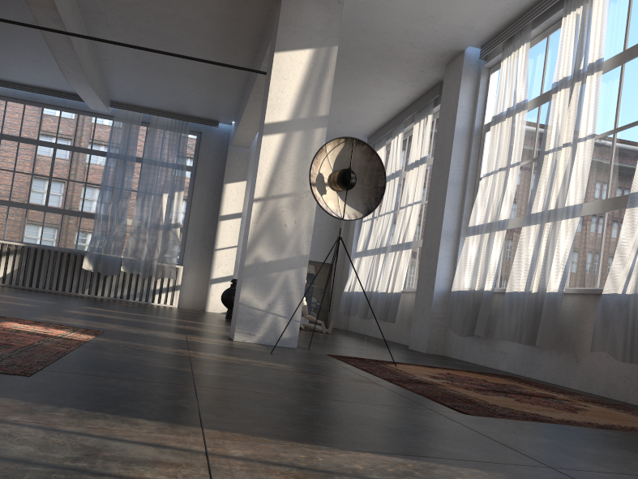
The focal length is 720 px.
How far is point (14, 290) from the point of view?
1235 cm

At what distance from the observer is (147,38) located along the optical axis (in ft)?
35.5

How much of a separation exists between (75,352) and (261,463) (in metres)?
2.33

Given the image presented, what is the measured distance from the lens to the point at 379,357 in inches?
271

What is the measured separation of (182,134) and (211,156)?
76 centimetres

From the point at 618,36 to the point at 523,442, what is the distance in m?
4.99

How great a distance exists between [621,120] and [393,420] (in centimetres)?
446

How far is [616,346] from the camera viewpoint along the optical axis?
511 cm

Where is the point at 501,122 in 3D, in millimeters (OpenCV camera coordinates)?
(2155, -1382, 8474)

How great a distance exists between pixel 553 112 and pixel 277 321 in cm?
345

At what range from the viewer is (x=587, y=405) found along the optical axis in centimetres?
455

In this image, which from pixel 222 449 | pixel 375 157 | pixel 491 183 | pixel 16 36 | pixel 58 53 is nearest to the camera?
pixel 222 449

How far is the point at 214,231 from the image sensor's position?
50.6 feet

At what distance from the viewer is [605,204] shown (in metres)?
6.21

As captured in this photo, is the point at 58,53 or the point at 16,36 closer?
the point at 58,53

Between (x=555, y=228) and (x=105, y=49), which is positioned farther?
(x=105, y=49)

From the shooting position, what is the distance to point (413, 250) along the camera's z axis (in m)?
11.7

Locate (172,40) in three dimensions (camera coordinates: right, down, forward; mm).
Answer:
(-2135, -2894, 10751)

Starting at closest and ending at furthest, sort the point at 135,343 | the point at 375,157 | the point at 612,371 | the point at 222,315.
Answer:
the point at 135,343 → the point at 612,371 → the point at 375,157 → the point at 222,315

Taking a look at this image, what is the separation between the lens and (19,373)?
9.19ft

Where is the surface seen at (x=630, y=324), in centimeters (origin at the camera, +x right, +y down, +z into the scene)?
(225, 61, 507)

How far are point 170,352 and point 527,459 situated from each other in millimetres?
2749

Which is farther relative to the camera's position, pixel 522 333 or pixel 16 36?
pixel 16 36
